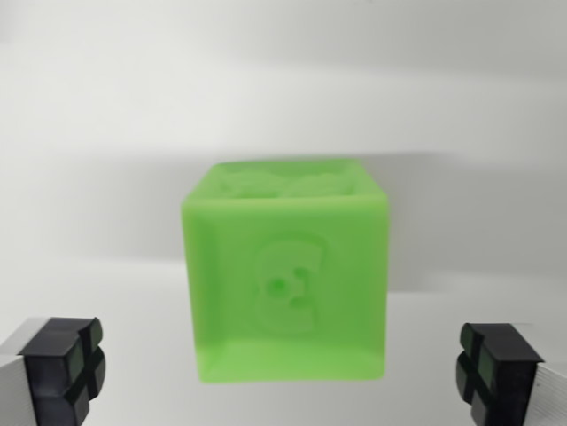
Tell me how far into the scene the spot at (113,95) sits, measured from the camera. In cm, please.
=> 15.5 cm
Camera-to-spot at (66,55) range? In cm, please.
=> 15.2 cm
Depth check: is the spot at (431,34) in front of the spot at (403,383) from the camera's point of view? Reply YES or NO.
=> YES
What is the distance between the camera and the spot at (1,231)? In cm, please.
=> 16.9 cm
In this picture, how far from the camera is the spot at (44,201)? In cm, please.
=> 16.6 cm
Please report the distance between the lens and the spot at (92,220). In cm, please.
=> 16.8 cm
